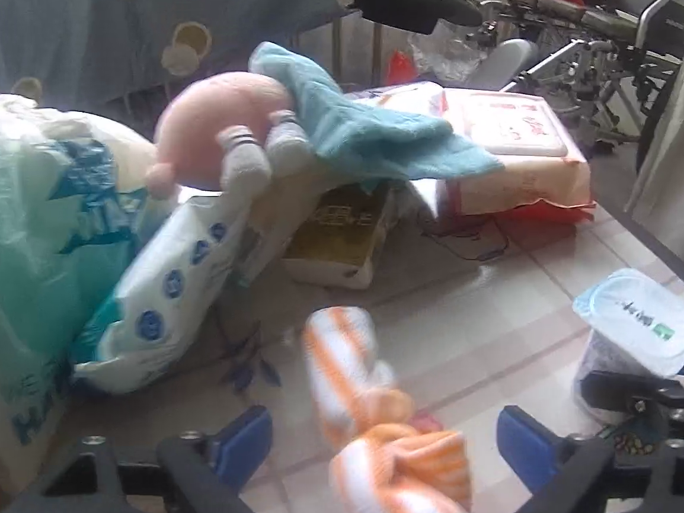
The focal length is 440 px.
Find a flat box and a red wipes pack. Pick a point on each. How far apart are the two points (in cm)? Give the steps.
Flat box: at (339, 237), depth ≈ 28.0 cm
Red wipes pack: at (511, 143), depth ≈ 34.0 cm
Gap in the image plane ≈ 16.4 cm
Depth gap = 34.0 - 28.0 = 6.0 cm
Straight-line distance = √(gap in the image plane² + depth gap²) = √(16.4² + 6.0²) = 17.5 cm
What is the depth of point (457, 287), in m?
0.303
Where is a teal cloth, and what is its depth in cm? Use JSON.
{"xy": [374, 137], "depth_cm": 24.9}
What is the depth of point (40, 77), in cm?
91.0
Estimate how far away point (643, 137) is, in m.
0.963
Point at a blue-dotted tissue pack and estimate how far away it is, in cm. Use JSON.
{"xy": [173, 285], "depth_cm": 19.0}
